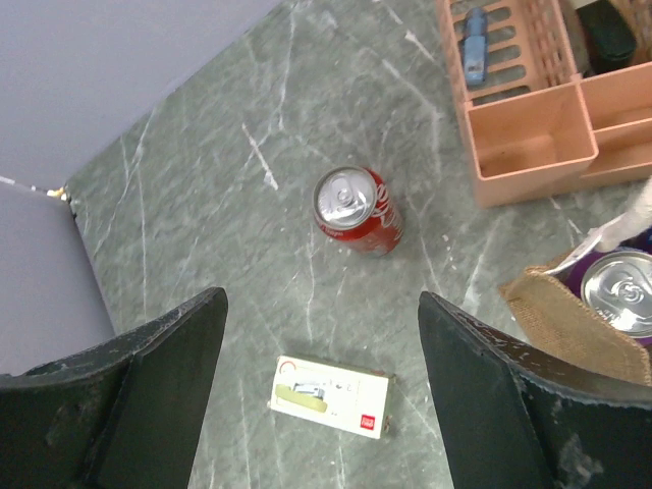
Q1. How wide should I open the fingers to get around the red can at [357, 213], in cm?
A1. about 6.0 centimetres

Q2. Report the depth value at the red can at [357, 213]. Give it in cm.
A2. about 31.4 centimetres

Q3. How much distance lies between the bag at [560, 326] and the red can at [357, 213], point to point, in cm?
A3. about 16.6 centimetres

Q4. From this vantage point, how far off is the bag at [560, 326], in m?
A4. about 0.275 metres

